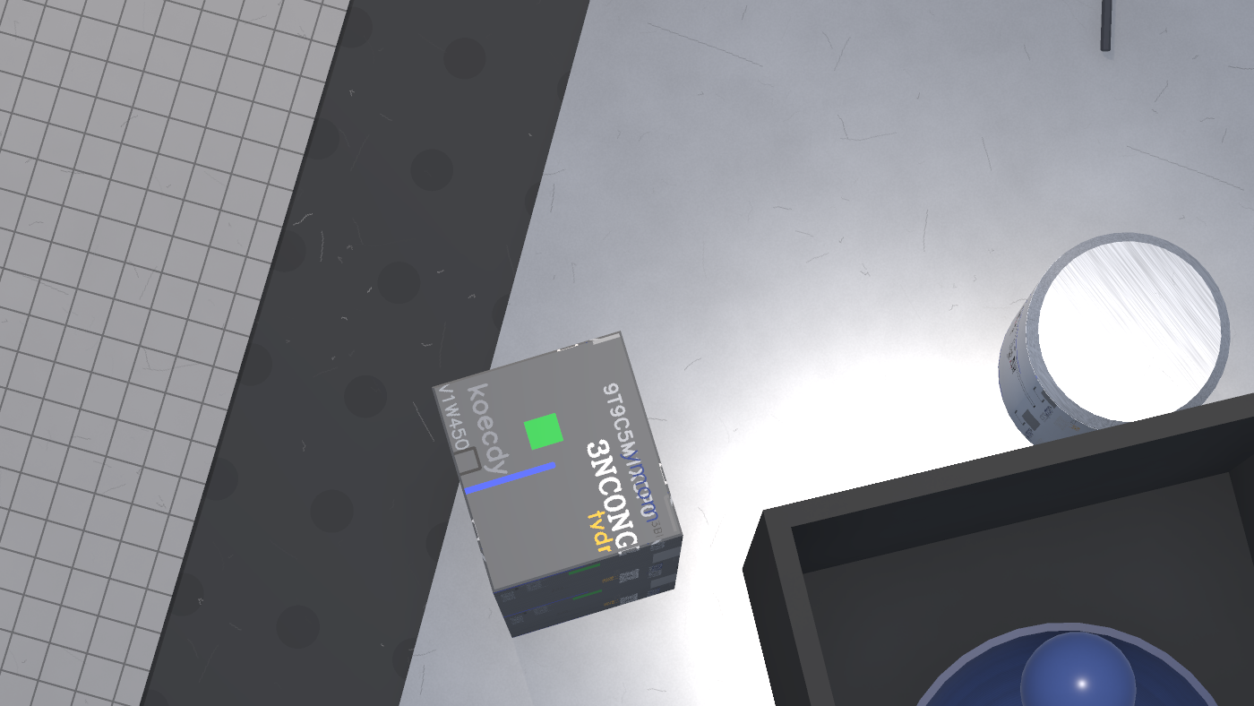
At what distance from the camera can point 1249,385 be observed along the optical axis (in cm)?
144.8

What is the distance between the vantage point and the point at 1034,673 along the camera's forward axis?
1.374 metres

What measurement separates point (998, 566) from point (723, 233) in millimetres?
169

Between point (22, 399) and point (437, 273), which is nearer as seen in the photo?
point (437, 273)

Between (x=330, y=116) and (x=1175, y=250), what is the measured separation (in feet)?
1.121

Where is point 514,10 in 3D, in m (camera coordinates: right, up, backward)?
(-0.045, 0.136, -1.471)

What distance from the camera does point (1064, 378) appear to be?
1.337 meters

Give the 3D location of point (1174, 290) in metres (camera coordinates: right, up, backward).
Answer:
(0.198, 0.022, -1.342)

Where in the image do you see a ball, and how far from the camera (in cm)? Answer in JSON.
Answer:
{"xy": [1077, 673], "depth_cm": 136.4}

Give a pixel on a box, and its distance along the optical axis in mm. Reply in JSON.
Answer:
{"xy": [562, 483], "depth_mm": 1226}

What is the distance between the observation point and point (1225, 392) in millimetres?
1447

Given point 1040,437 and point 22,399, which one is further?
point 22,399

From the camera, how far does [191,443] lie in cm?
217.1

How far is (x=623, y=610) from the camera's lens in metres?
1.435

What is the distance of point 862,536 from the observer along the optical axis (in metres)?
1.324

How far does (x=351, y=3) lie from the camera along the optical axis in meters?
1.472

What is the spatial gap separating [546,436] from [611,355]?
0.035 meters

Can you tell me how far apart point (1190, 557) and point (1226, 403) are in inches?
8.67

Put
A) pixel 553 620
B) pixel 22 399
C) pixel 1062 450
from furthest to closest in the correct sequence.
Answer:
pixel 22 399
pixel 553 620
pixel 1062 450
